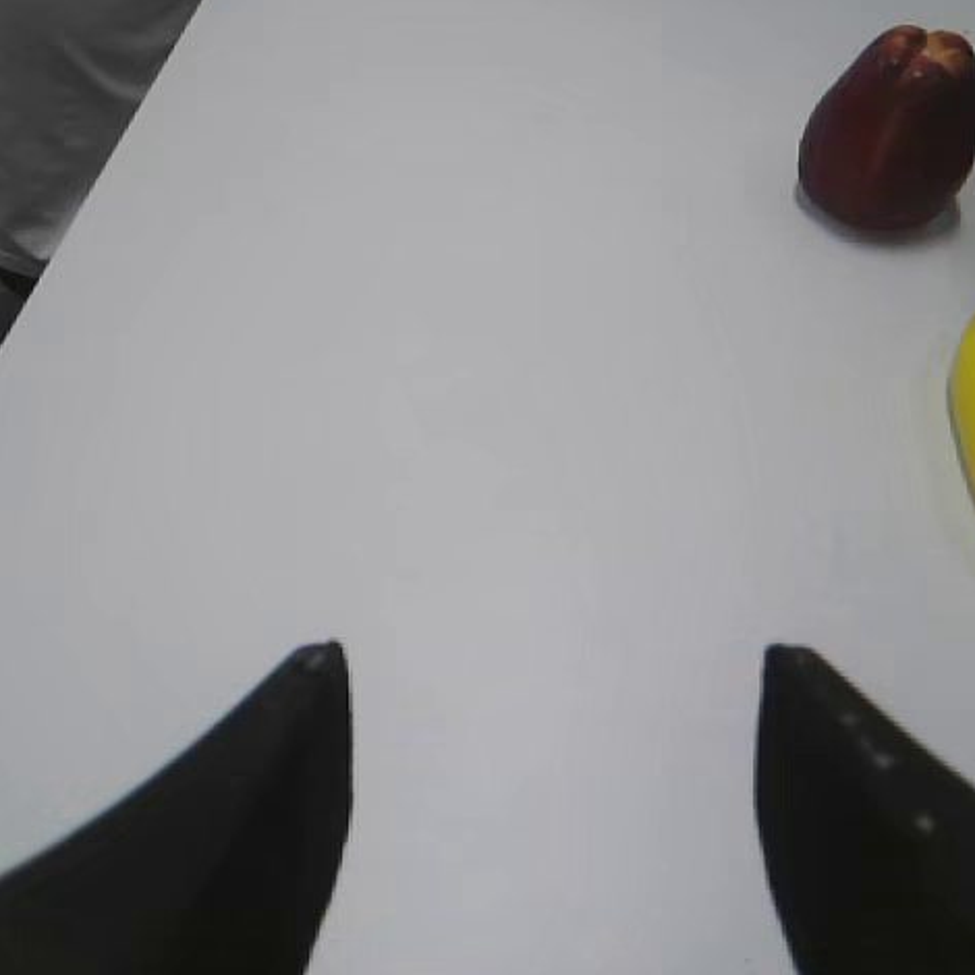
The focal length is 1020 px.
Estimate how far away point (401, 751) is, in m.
0.288
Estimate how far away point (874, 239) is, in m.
0.420
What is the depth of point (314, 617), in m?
0.312
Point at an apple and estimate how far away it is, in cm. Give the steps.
Location: (893, 127)
Edges: (827, 92), (971, 164)
Apparent size = √((971 − 827)² + (164 − 92)²) = 161 px
Real size ≈ 6.2 cm
Depth = focal length × real size ÷ apparent size = 1020 × 6.2 ÷ 161 = 39.3 cm
